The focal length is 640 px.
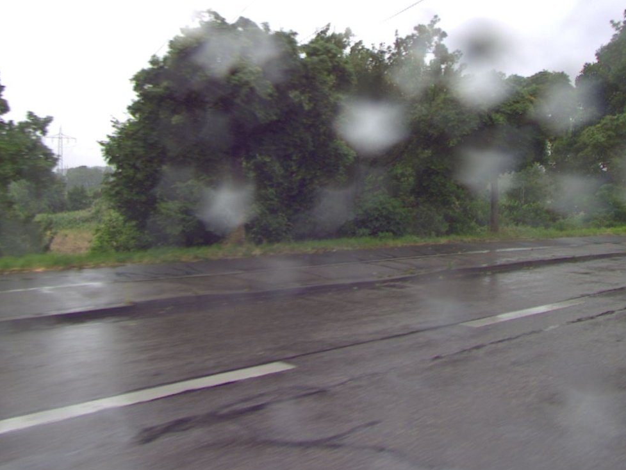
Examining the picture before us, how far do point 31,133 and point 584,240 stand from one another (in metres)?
16.3

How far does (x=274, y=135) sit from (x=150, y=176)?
6.49m

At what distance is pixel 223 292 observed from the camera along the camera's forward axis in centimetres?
924

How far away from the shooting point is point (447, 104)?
18.5 meters

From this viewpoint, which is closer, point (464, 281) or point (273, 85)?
point (464, 281)

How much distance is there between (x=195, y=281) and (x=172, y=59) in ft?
13.6

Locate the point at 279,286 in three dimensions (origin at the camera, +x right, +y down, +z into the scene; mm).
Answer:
(-537, 783, 10159)

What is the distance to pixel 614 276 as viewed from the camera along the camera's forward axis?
1302cm

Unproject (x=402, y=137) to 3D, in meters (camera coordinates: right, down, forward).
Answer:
(2.74, -2.90, 19.77)

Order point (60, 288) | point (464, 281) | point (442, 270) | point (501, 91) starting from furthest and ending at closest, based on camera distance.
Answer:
point (501, 91)
point (442, 270)
point (464, 281)
point (60, 288)

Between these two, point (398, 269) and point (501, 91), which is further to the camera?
point (501, 91)

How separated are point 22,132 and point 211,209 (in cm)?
561

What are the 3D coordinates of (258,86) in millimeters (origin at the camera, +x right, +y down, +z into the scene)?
(-1018, -2639, 11640)

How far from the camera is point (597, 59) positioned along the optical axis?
52.2m

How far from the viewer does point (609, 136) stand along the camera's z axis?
28073 millimetres

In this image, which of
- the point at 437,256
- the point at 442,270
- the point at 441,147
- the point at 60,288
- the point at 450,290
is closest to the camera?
the point at 60,288

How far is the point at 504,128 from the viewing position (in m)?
18.8

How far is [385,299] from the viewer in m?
9.57

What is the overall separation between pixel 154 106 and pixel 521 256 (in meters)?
9.07

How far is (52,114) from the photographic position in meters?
14.2

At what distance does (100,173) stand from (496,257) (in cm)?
1226

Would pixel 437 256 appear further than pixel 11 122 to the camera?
No

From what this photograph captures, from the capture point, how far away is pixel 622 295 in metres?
10.4
